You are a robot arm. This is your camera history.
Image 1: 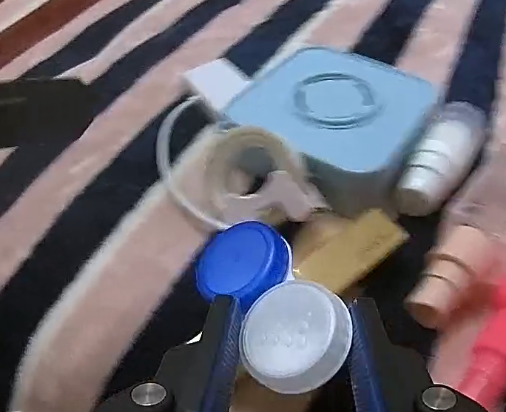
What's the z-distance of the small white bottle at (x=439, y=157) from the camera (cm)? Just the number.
18.2
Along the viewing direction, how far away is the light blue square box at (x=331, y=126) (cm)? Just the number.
18.7
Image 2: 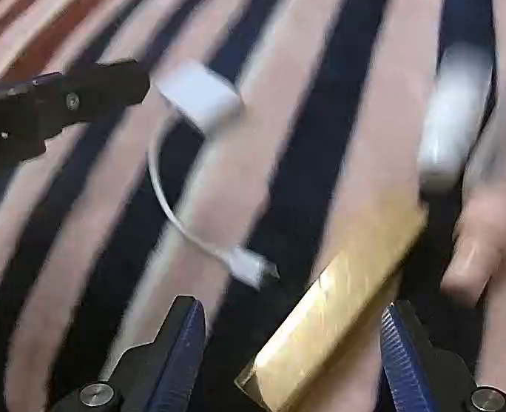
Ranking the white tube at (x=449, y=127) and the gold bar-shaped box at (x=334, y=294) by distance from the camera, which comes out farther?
white tube
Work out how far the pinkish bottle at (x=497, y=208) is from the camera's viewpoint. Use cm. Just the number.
14.0
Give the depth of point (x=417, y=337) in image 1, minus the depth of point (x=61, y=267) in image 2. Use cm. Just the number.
-6.3
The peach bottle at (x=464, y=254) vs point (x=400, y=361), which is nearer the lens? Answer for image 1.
point (x=400, y=361)
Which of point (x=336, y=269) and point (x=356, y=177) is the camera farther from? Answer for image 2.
point (x=356, y=177)
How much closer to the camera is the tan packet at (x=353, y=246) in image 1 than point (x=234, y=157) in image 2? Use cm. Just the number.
5.6
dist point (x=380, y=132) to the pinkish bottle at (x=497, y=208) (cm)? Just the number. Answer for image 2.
7.1
